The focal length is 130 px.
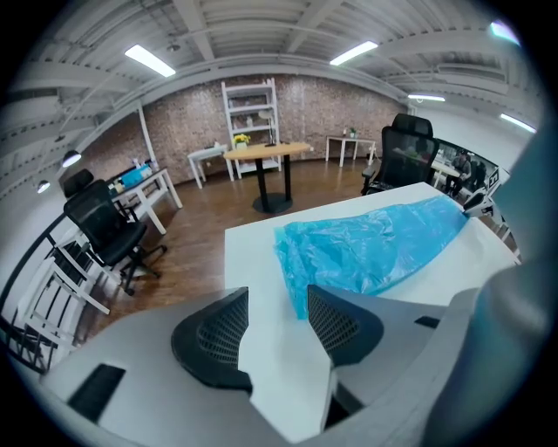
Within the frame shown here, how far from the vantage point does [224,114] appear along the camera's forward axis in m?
2.48

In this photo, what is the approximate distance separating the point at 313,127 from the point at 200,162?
313.1 centimetres

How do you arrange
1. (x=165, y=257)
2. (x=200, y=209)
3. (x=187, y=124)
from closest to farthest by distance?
(x=165, y=257) → (x=200, y=209) → (x=187, y=124)

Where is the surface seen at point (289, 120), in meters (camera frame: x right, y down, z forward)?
(0.364, -2.552, 2.868)

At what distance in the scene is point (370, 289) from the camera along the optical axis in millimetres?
139

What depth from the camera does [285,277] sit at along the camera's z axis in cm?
17.0

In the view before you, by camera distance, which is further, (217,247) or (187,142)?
(187,142)

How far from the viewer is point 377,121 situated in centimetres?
323.9

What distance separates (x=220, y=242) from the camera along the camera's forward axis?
1334 millimetres

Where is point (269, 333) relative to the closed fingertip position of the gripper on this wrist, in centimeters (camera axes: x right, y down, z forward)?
(-1.4, 6.9, 0.6)

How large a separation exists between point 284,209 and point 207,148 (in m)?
2.36

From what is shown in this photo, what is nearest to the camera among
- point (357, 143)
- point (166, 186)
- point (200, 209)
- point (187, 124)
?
point (200, 209)

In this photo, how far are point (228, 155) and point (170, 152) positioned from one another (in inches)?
108.57

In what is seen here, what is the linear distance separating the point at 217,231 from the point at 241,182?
58.18 inches

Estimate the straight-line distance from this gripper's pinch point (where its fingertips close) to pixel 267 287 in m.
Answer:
0.07

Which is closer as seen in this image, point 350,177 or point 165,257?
point 165,257

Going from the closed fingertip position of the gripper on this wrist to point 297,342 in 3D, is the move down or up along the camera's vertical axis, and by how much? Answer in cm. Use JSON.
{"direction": "down", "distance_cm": 7.3}

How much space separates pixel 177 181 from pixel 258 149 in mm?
3032

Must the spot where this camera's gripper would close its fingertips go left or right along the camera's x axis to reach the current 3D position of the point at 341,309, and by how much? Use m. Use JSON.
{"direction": "right", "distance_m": 0.031}

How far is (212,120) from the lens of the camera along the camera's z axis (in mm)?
2473

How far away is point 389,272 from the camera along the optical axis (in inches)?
5.91

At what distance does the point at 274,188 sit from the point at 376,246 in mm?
2210

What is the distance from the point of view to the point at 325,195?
6.413 ft

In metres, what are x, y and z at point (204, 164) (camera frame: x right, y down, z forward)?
(-1.852, -1.458, 3.049)

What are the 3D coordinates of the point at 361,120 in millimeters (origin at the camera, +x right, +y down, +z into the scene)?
(2732, -3175, 3163)

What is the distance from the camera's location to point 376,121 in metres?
3.23
